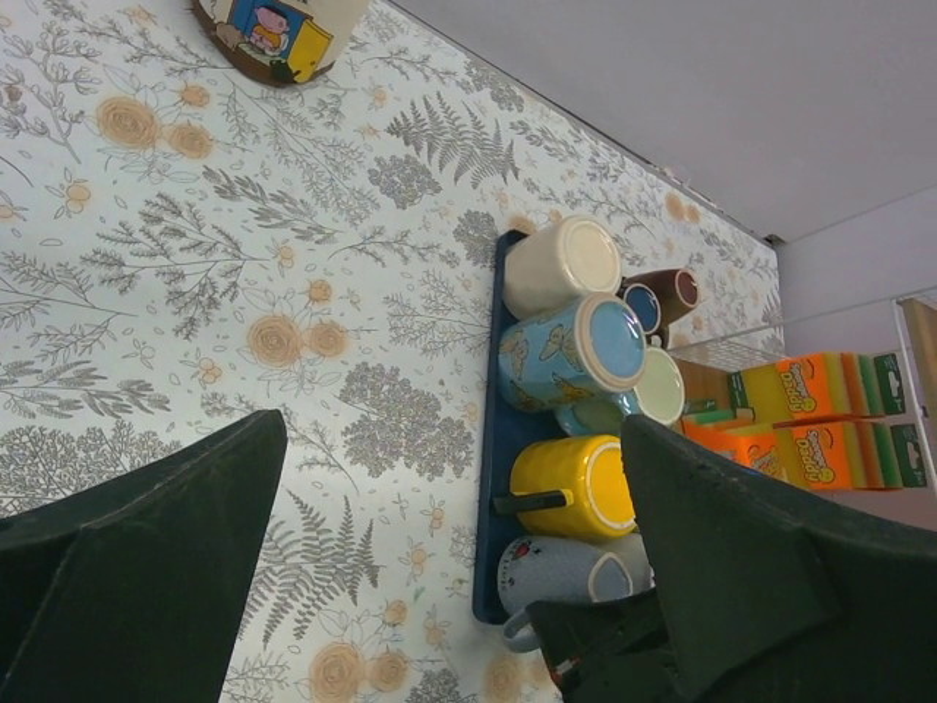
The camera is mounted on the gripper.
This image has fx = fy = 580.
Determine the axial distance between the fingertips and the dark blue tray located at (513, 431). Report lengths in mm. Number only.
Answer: 202
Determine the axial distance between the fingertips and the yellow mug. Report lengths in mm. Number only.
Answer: 125
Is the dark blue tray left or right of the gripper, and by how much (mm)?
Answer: right: 51
